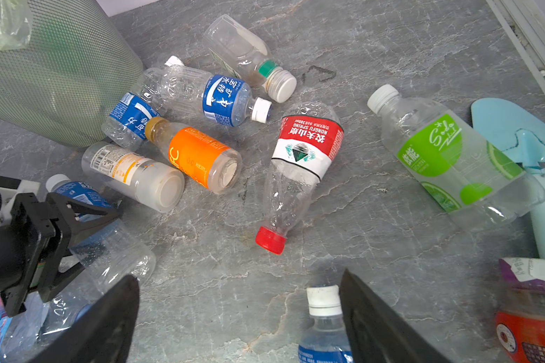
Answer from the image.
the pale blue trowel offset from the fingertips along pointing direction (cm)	16.3
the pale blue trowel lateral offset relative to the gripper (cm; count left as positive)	-28.2
